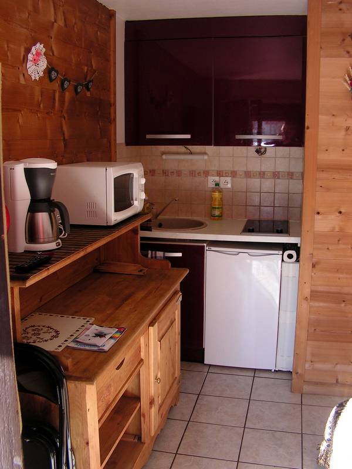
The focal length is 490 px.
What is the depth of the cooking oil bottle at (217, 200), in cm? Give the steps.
Opposite edges: (217, 181), (216, 219)
True size ≈ 28.2 cm
Apparent size = √((217 − 216)² + (219 − 181)²) = 38 px
Distance from the camera = focal length × true size / apparent size = 490 × 28.2 / 38 = 363.6 cm
